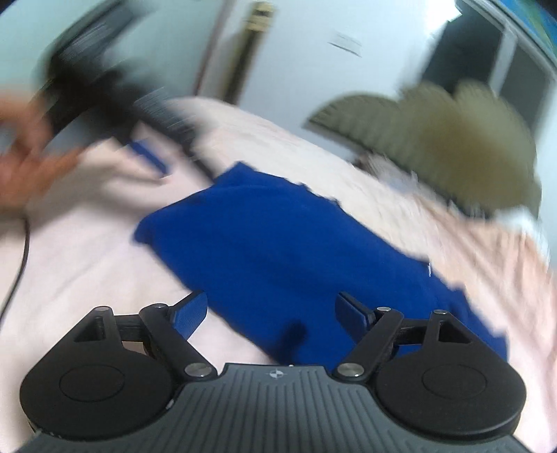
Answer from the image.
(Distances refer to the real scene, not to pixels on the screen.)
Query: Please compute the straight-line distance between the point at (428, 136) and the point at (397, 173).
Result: 49 centimetres
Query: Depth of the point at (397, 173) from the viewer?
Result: 103 centimetres
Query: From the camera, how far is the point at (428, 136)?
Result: 123 centimetres
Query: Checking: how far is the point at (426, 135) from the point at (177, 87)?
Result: 146 centimetres
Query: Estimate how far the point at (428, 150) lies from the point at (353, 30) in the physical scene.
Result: 82 centimetres
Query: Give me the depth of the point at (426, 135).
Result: 123 centimetres
